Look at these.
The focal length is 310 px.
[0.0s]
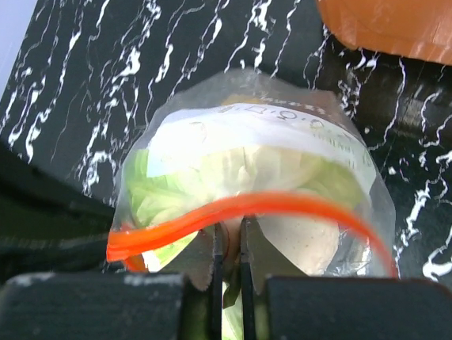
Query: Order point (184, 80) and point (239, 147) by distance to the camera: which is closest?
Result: point (239, 147)
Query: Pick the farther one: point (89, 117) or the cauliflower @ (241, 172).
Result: point (89, 117)
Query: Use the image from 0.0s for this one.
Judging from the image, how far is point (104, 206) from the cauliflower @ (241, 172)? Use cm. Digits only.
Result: 8.5
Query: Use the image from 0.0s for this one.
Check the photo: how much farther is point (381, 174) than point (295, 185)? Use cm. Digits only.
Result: 16.8
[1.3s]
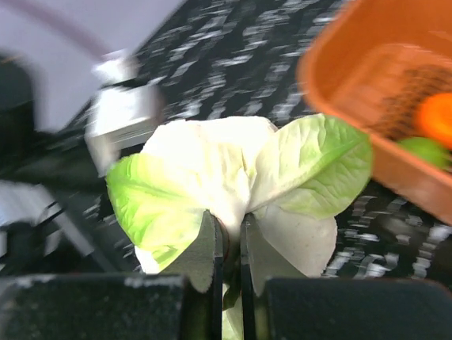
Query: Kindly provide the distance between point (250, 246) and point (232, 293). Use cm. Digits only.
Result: 3.3
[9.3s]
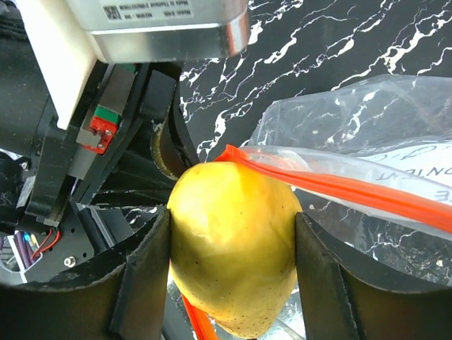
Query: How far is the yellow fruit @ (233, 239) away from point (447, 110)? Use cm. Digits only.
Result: 32.8
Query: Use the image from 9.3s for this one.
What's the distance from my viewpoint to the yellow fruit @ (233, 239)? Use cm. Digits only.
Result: 12.4
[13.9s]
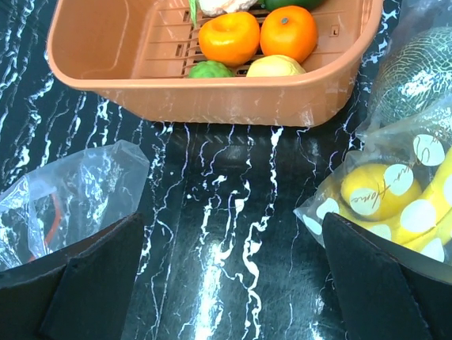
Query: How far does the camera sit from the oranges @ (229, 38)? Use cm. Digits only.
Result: 41.5
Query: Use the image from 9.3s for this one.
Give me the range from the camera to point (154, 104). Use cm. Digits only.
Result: 11.2
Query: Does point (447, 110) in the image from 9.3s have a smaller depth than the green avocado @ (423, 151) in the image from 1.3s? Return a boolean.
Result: true
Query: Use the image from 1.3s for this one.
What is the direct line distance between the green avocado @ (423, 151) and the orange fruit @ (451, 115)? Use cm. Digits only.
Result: 7.8
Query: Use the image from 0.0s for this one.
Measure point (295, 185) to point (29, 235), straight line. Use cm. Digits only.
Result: 11.5
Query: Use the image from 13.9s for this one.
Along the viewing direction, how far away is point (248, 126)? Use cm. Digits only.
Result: 46.3
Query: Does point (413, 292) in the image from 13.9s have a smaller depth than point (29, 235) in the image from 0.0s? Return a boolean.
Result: true
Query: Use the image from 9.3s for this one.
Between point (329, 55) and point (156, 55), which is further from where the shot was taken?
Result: point (329, 55)
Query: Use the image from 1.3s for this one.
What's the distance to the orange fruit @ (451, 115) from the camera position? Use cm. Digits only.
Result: 41.4
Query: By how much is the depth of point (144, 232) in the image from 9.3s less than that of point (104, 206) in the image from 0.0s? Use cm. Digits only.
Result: 6.1
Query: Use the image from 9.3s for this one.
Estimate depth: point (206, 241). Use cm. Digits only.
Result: 12.5
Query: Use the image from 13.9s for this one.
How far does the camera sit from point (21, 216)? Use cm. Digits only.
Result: 37.7
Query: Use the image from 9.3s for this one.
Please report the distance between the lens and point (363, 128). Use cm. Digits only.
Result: 35.6
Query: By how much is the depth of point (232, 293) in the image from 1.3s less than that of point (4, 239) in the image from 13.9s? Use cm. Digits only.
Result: 25.1
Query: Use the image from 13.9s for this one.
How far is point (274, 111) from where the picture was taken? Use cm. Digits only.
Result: 36.0
